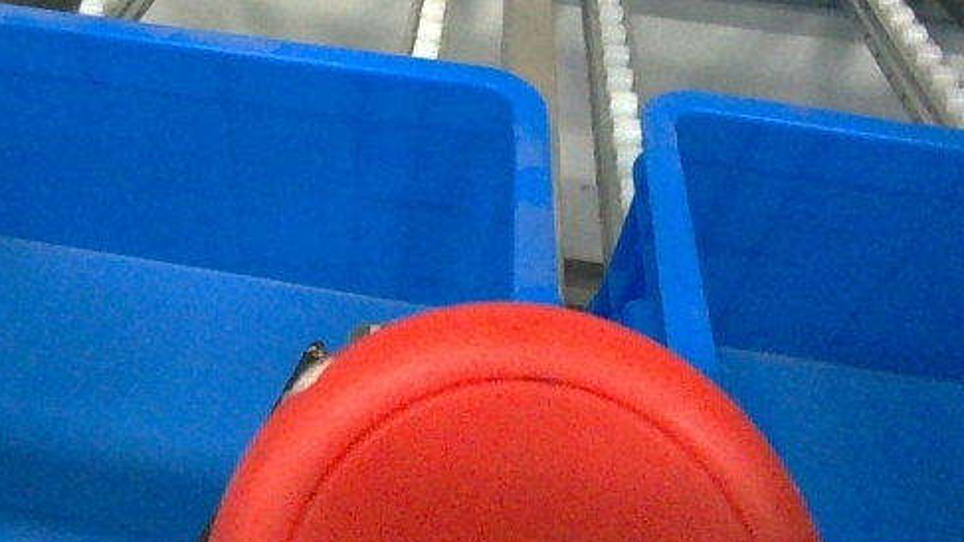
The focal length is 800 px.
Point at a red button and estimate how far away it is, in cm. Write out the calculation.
Pixel: (521, 489)
Opposite edges: (234, 475), (788, 475)
Size in the image = 788 − 234 = 554 px
Actual size ≈ 5.0 cm
Depth = focal length × actual size / size in the image = 800 × 5.0 / 554 = 7.2 cm
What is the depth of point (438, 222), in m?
0.408
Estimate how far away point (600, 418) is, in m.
0.072
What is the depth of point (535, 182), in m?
0.310
